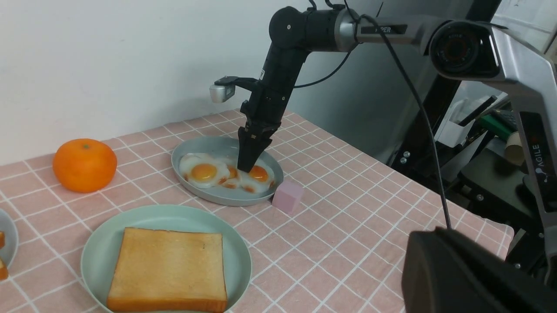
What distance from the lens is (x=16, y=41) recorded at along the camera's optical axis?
472 millimetres

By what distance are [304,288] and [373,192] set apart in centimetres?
35.8

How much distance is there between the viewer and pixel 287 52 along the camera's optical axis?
574 mm

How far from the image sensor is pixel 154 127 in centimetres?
73.3

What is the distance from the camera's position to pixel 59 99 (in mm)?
554

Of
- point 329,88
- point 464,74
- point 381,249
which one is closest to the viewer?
point 464,74

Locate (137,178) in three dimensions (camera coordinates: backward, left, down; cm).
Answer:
(-60.2, 22.0, 2.7)

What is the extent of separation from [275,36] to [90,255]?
0.38 metres

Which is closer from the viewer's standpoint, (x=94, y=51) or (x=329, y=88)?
(x=94, y=51)

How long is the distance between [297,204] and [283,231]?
69 mm

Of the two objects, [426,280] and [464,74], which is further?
[464,74]

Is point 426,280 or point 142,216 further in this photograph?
point 142,216

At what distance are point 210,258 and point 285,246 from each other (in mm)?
150

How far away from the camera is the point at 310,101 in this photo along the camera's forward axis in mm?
1113

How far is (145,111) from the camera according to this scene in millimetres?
682

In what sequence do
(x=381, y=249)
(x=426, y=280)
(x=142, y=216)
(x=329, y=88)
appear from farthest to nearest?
(x=329, y=88), (x=381, y=249), (x=142, y=216), (x=426, y=280)

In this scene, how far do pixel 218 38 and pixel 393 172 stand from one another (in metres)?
0.51

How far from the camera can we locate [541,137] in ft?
1.34

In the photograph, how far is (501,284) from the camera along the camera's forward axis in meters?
0.08

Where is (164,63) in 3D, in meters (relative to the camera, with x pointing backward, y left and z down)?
(-0.658, 0.194, -0.163)

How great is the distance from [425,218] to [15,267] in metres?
0.70

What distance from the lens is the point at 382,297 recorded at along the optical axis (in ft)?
1.82

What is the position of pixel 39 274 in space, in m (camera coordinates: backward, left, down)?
(-0.409, 0.250, 0.117)
